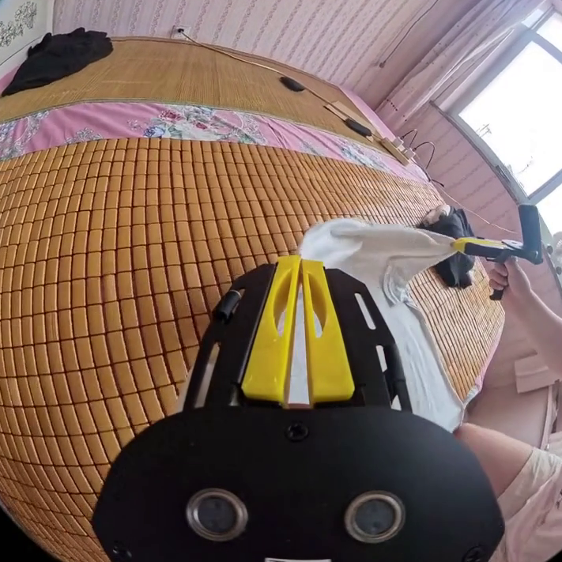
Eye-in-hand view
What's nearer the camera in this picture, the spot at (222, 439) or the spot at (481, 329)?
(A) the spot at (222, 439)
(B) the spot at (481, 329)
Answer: (A) the spot at (222, 439)
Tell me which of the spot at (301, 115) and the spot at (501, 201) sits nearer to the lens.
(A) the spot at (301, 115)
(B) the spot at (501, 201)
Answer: (A) the spot at (301, 115)
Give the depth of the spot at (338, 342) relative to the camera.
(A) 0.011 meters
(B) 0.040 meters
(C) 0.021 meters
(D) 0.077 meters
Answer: (D) 0.077 meters
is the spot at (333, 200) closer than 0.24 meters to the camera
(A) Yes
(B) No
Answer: (B) No
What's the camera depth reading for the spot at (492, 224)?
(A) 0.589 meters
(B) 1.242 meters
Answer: (B) 1.242 meters
